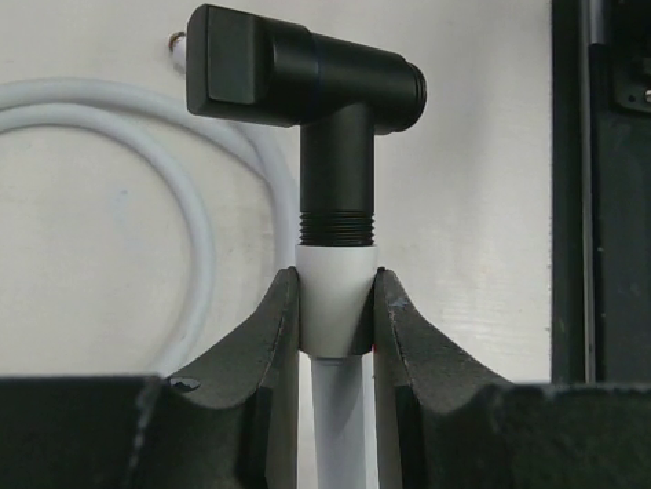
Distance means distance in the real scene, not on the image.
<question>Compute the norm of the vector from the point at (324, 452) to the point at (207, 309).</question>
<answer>206 mm</answer>
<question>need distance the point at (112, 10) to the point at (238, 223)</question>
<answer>189 mm</answer>
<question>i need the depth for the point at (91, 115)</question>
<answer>360 mm</answer>
